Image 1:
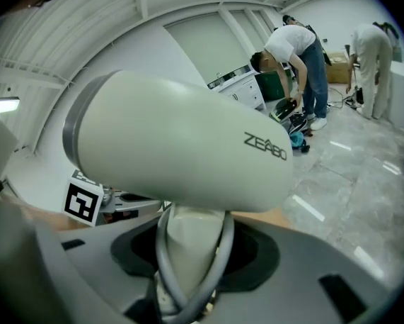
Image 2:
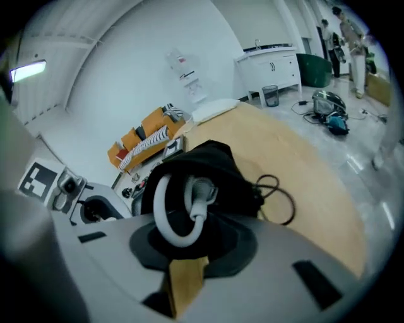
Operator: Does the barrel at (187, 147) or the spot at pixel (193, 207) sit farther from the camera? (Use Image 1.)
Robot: The spot at pixel (193, 207)
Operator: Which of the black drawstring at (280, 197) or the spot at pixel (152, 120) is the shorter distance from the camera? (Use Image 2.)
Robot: The black drawstring at (280, 197)
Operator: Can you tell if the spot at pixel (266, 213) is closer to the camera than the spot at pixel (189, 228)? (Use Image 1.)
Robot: No
